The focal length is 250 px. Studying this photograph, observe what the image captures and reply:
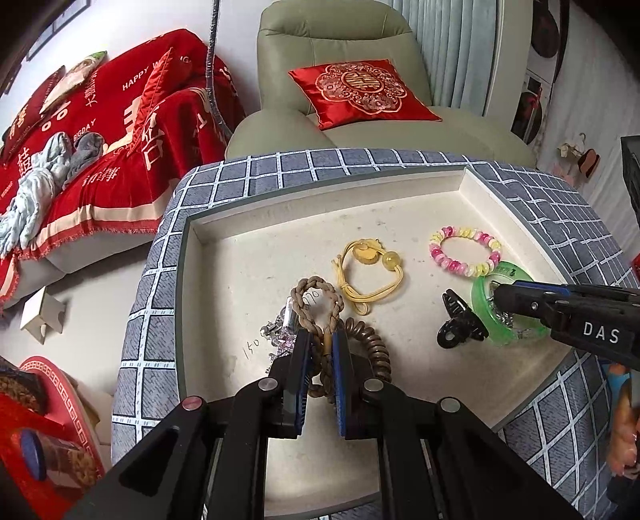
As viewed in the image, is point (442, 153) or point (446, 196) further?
point (442, 153)

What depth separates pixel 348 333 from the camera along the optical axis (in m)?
0.14

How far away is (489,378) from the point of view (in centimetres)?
12.5

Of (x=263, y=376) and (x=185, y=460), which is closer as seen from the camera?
(x=185, y=460)

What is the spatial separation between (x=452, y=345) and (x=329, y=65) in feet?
3.18

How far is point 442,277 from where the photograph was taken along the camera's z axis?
17.4cm

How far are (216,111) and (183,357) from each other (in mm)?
701

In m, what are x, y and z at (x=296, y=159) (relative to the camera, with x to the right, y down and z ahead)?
(-0.034, -0.147, 0.292)

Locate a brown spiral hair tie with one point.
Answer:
(372, 348)

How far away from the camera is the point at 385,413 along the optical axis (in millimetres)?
65

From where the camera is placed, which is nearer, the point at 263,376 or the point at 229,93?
the point at 263,376

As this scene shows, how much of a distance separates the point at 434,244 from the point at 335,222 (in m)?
0.09

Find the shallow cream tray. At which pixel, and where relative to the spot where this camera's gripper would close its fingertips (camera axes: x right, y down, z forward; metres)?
(224, 256), offset (-0.081, -0.049, 0.062)

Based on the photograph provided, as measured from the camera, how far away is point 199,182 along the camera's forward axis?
265 millimetres

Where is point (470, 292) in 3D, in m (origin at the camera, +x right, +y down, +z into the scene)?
(0.113, 0.014, 0.165)

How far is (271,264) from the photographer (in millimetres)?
186

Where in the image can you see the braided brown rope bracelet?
[316, 304]

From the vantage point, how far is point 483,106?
2.503ft

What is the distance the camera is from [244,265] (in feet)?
0.61

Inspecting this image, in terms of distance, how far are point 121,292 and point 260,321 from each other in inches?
42.20

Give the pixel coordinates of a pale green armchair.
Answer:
(340, 52)

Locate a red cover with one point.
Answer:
(129, 121)
